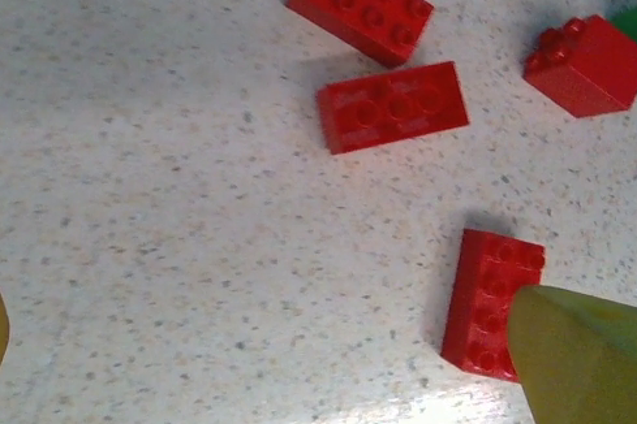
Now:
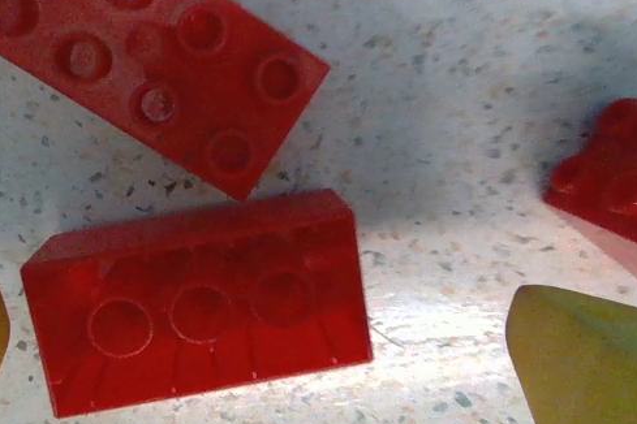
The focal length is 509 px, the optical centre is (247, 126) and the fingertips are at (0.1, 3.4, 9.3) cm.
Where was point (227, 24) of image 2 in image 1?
out of view
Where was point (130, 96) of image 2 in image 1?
[363, 15]
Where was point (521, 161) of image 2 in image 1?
[510, 61]
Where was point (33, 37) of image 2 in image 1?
out of view
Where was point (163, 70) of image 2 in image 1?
[375, 4]
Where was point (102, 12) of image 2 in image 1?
out of view
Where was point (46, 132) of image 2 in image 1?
[306, 49]
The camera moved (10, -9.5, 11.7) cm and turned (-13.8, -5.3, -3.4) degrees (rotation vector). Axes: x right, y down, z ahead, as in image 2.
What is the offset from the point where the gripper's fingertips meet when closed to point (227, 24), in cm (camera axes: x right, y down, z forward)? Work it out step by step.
Match in image 1: out of view, so can't triangulate
Depth ~ 9.1 cm
Right of the camera = (x - centre x) * depth / focal length = (227 - 247) * 9.1 / 509 = -0.4 cm
Down from the camera = (y - centre y) * depth / focal length = (24 - 126) * 9.1 / 509 = -1.8 cm
From the fingertips = (right, down, depth) - fingertips = (-0.4, -1.8, 9.1) - (0.1, 3.4, 9.3) = (-0.5, -5.2, -0.2) cm
Would the fingertips close on that exact spot? no
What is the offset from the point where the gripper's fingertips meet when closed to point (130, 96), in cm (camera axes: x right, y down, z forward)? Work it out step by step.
Match in image 1: (363, 15)
Lens distortion: small
Corrected for the turn = (363, 15) rotated by (13.8, 5.3, 3.4) degrees = (438, -119)
Shift in x = 438 - 130 = 308 px
Pixels from centre = 438 - 247 = 191 px
Depth = (focal length * move right - pixels from centre * move ahead) / shift = (509 * 10 - 191 * 11.7) / 308 = (5090 - 2234.7) / 308 = 2855.3 / 308 = 9.3 cm
Right of the camera = (x - centre x) * depth / focal length = (130 - 247) * 9.3 / 509 = -2.1 cm
Down from the camera = (y - centre y) * depth / focal length = (96 - 126) * 9.3 / 509 = -0.5 cm
From the fingertips = (right, down, depth) - fingertips = (-2.1, -0.5, 9.3) - (0.1, 3.4, 9.3) = (-2.2, -3.9, 0.0) cm
Would the fingertips close on that exact spot? no
